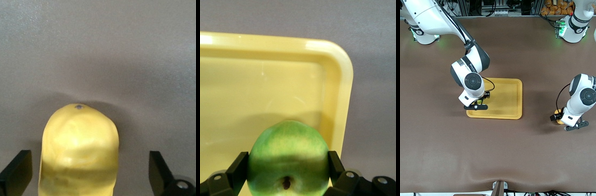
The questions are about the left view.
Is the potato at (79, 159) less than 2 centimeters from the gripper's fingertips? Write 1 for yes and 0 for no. 0
